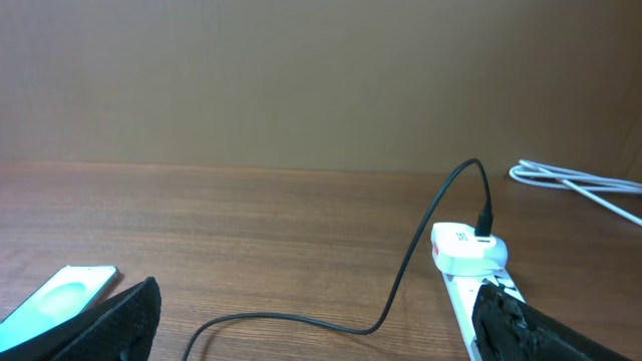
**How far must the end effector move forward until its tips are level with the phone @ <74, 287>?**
Around 191 mm

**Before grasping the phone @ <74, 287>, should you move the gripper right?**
No

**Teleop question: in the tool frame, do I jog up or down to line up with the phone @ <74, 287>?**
Down

